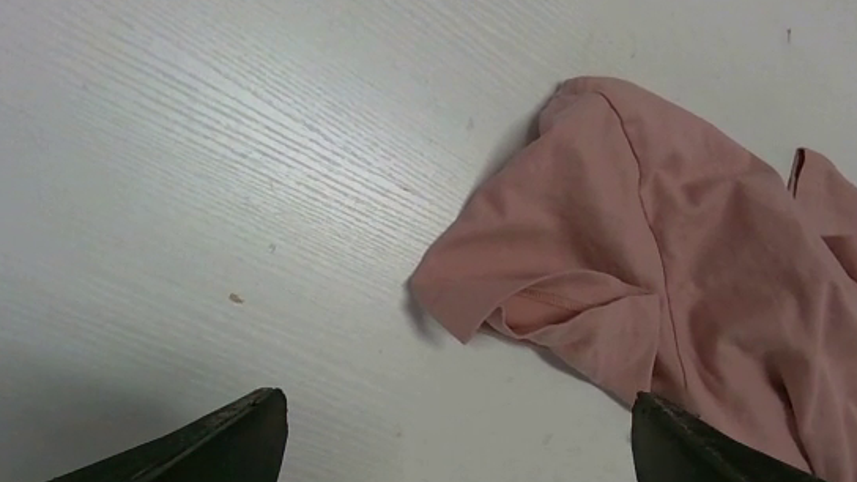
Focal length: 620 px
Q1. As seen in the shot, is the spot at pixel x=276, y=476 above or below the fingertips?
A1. In the shot, the spot at pixel x=276, y=476 is below the fingertips.

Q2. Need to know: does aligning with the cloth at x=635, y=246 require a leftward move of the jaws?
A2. no

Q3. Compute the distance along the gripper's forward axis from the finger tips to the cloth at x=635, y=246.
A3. The cloth at x=635, y=246 is 0.183 m ahead.

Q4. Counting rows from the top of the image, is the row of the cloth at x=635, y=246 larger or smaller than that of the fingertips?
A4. The row number is smaller for the cloth at x=635, y=246.

